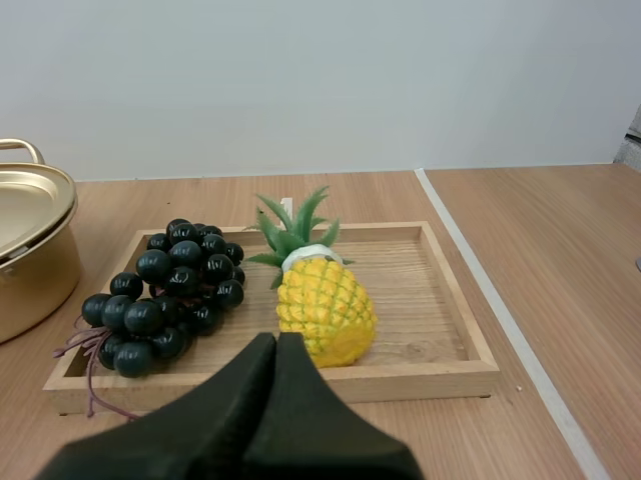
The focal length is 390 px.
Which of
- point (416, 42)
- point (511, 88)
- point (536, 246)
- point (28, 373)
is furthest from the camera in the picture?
point (511, 88)

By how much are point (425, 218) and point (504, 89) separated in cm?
18.5

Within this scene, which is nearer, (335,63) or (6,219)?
(6,219)

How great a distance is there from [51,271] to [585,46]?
0.552 meters

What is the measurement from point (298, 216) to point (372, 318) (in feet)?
0.321

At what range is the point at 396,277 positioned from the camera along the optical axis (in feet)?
1.030

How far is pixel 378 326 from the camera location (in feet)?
0.893

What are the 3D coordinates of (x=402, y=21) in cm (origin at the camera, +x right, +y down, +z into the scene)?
(8.0, -22.5, 38.9)

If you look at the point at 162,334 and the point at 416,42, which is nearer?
the point at 162,334

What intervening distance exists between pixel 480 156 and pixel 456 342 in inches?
12.16

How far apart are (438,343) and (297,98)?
30.4 cm

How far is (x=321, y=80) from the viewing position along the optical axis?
0.420m

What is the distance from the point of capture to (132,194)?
0.445m

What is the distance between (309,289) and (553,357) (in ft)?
0.575

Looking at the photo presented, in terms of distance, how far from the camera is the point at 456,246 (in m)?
0.360

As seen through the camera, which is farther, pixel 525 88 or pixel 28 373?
pixel 525 88

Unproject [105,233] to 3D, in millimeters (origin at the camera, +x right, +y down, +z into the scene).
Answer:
(-216, -10, 383)

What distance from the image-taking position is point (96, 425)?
0.736 ft

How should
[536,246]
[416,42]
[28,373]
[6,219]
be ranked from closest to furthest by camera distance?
[28,373] < [6,219] < [536,246] < [416,42]

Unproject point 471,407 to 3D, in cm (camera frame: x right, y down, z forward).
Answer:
(8.9, 9.8, 23.1)

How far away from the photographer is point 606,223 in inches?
15.43

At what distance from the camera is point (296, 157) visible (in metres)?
0.472

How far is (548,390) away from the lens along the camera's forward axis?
239 millimetres
